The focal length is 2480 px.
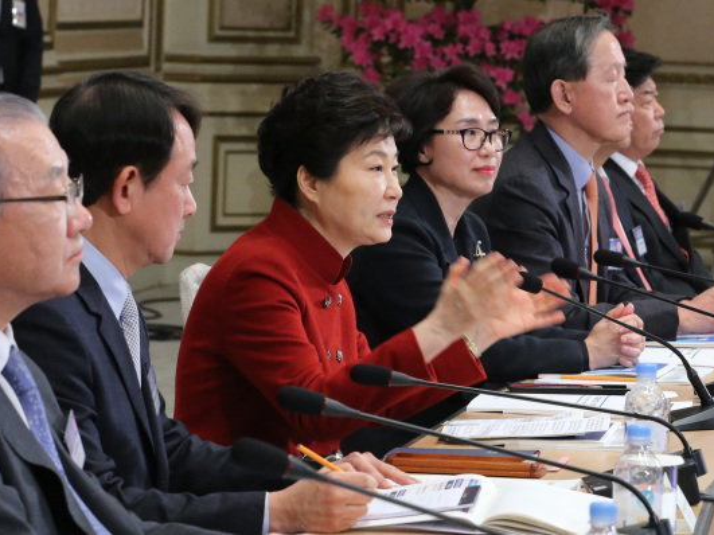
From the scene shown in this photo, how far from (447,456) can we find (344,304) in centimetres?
118

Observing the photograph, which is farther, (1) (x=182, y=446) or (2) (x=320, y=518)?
(1) (x=182, y=446)

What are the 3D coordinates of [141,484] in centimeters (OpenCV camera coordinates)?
(-33, 33, 381)

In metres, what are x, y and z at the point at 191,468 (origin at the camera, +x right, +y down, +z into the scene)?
(-0.28, 0.34, 4.19)

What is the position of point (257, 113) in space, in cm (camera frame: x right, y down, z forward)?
(-58, -90, 1455)

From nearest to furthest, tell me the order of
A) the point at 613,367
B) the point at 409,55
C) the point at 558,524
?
the point at 558,524, the point at 613,367, the point at 409,55

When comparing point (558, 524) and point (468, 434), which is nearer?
point (558, 524)

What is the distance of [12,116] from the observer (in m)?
3.04

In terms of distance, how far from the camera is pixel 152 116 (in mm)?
4014

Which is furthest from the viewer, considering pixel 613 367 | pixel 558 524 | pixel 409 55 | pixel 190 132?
pixel 409 55

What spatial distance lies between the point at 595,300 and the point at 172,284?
759 cm

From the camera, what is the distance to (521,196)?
6971 millimetres

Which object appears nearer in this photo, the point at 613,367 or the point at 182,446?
the point at 182,446

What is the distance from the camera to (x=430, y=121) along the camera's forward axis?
6.31 meters

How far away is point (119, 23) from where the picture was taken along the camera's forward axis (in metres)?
13.3

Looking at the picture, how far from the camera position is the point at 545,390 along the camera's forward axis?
5.32 meters

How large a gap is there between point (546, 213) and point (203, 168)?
7.66 meters

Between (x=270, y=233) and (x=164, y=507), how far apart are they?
137 cm

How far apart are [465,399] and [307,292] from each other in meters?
0.94

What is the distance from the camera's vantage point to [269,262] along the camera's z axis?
466 cm

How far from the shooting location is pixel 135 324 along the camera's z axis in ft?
13.2

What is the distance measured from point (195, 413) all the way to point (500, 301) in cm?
88

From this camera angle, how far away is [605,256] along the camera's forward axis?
5.98m
